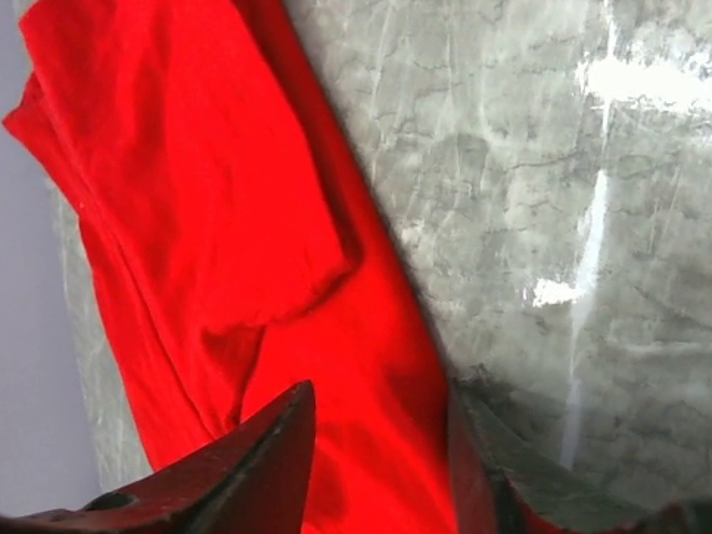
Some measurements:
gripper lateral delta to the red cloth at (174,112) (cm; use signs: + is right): -8.1
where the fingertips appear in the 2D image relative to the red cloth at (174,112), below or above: below
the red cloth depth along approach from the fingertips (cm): 11.8
